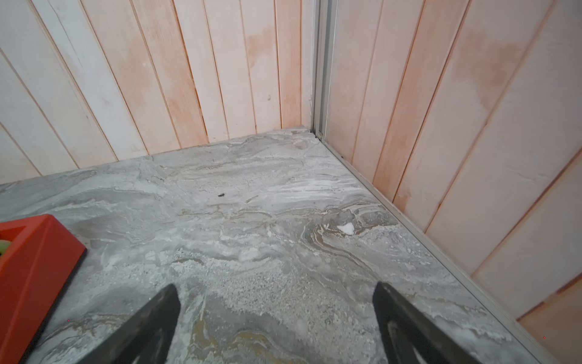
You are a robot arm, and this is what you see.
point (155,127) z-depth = 17.3in
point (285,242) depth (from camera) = 10.2in
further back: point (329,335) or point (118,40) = point (118,40)
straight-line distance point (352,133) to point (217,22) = 12.9in
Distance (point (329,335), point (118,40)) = 20.2in
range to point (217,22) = 14.9in
